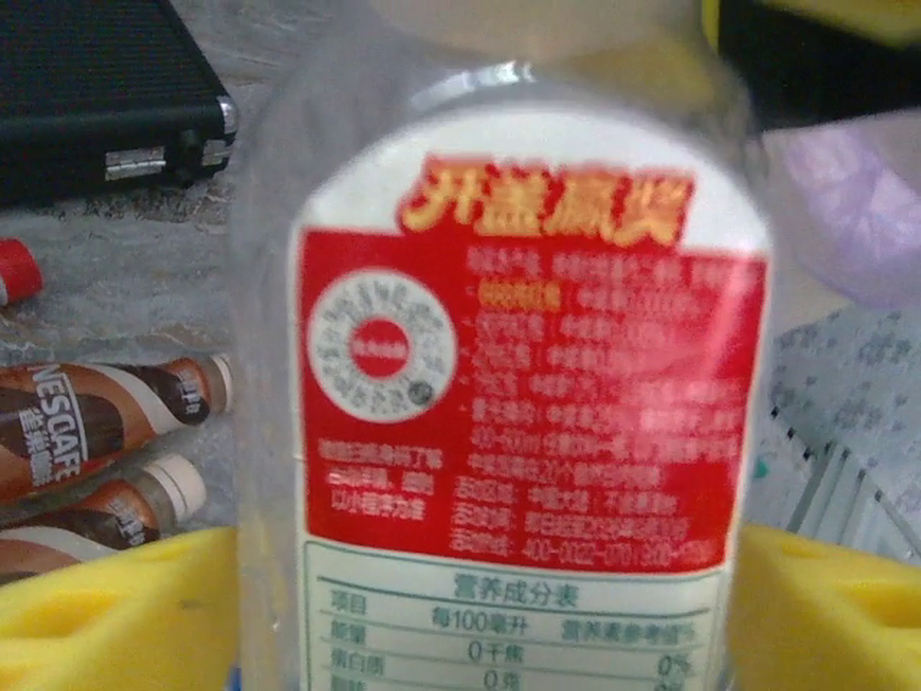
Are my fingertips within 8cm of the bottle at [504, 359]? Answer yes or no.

yes

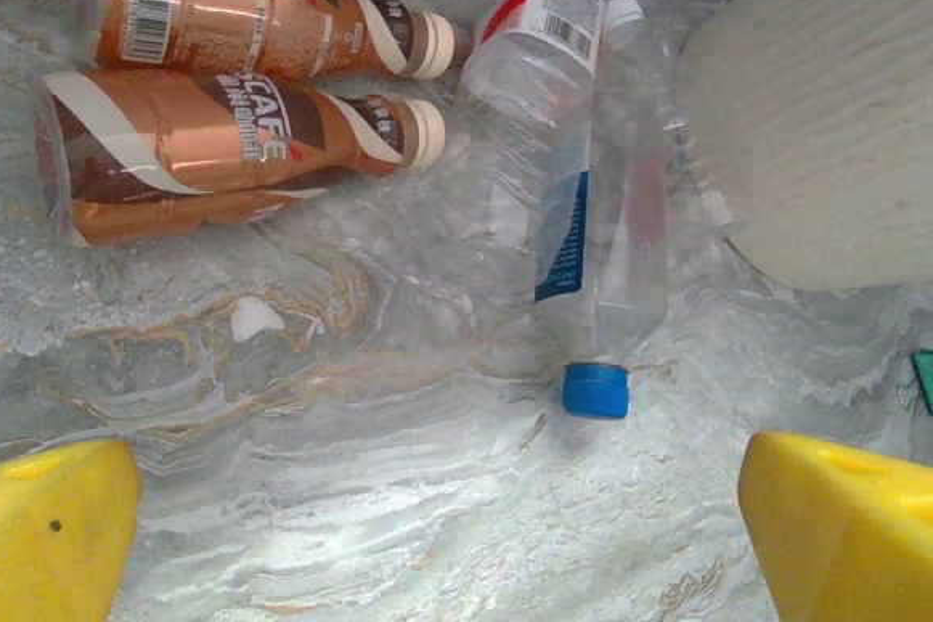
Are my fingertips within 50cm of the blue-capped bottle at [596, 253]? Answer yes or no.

yes

